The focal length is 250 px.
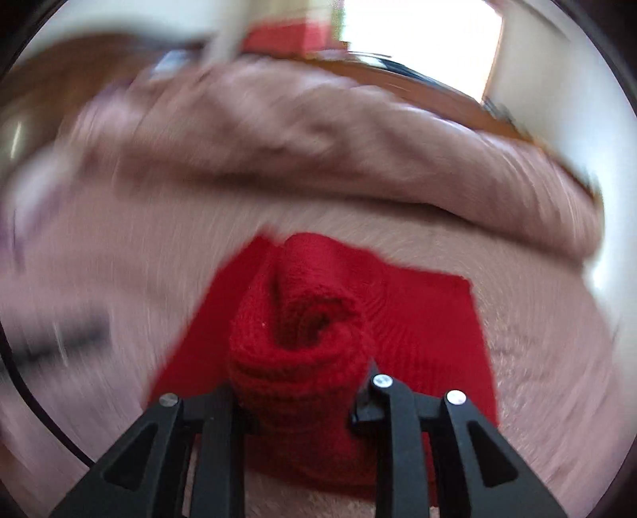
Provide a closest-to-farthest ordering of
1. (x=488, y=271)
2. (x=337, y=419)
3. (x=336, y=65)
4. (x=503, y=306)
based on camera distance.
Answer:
1. (x=337, y=419)
2. (x=503, y=306)
3. (x=488, y=271)
4. (x=336, y=65)

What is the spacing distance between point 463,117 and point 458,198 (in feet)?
6.022

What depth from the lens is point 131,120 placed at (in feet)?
1.346

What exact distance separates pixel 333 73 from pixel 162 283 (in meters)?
2.058

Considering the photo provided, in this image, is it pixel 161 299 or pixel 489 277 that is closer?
pixel 161 299

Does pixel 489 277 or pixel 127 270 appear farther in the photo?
pixel 489 277

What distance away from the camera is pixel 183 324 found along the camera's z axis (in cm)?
20.6

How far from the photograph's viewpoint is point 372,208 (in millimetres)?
370

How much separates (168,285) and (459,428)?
27.1cm

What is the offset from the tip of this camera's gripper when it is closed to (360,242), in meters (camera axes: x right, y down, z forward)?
(0.068, -0.075, 0.182)

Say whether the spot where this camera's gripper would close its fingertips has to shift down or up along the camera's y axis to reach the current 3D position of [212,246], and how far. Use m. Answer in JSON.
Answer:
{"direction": "up", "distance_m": 0.069}

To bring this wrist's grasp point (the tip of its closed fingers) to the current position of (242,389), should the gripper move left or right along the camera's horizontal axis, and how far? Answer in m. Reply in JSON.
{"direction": "left", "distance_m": 0.023}

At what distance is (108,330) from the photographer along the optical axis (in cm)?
18.5

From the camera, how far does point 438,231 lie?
353 millimetres

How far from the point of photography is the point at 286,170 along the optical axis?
0.343 m

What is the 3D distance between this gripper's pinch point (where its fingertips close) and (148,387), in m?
0.151

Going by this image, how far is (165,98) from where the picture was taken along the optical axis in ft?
1.111

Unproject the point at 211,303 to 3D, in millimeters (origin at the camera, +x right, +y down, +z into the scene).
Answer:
(-91, 29, 215)

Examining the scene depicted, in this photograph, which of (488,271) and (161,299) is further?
(488,271)

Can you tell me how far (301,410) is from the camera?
72mm

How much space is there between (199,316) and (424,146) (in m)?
0.363

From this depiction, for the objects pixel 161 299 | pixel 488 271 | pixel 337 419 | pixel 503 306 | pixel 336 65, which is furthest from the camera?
pixel 336 65

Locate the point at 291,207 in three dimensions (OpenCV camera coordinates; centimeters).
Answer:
(-2.5, -9.6, 35.0)

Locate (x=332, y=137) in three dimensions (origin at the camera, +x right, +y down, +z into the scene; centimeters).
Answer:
(3.4, -18.9, 30.3)

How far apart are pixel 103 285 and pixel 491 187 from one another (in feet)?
1.938

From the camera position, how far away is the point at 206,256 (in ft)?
0.891

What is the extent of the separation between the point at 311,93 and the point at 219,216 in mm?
234
